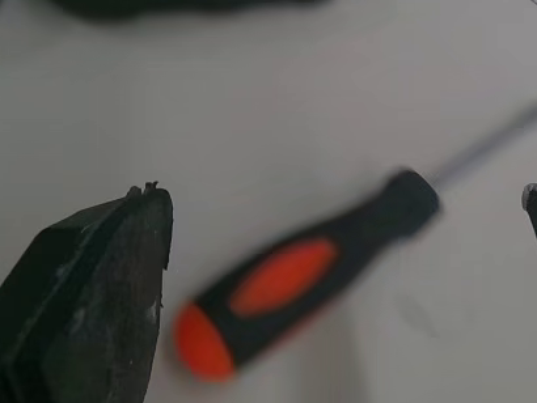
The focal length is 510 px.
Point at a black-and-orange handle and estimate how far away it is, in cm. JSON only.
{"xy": [263, 300], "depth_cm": 13.1}
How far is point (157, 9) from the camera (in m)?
0.211
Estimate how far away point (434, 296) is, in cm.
16.3
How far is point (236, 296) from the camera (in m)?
0.130
